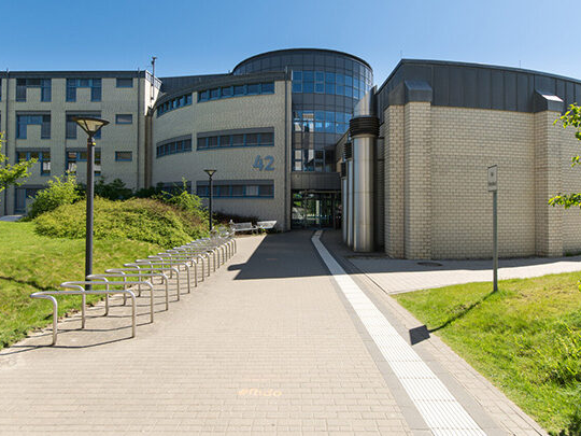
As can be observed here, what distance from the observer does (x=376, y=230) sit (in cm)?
1619

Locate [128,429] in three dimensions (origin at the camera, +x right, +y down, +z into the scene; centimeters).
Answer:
(-138, 180, 302)

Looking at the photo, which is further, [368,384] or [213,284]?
[213,284]

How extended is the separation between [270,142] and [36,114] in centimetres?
2637

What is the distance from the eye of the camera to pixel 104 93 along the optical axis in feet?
117

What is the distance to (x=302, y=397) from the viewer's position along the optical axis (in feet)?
11.8

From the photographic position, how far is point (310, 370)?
13.8 feet

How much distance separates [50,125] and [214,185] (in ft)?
69.6

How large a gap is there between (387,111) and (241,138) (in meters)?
15.6

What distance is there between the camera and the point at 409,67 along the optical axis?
13709 mm

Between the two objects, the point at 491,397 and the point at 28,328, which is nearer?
the point at 491,397

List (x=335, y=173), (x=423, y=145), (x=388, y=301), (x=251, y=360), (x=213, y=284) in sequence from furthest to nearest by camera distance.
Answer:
1. (x=335, y=173)
2. (x=423, y=145)
3. (x=213, y=284)
4. (x=388, y=301)
5. (x=251, y=360)

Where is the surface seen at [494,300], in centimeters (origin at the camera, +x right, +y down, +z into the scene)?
(357, 145, 648)

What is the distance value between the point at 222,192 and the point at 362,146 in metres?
15.0

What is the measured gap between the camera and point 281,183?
26.9 meters

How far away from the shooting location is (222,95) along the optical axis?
93.5ft

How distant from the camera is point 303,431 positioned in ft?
10.0

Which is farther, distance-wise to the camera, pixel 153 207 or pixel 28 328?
pixel 153 207

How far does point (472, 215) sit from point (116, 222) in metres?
14.3

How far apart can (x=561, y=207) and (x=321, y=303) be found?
39.7 feet

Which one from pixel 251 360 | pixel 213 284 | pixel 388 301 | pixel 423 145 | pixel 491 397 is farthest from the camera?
pixel 423 145

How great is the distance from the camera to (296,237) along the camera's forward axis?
2305 centimetres

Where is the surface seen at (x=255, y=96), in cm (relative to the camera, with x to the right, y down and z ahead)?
(-267, -922, 2726)
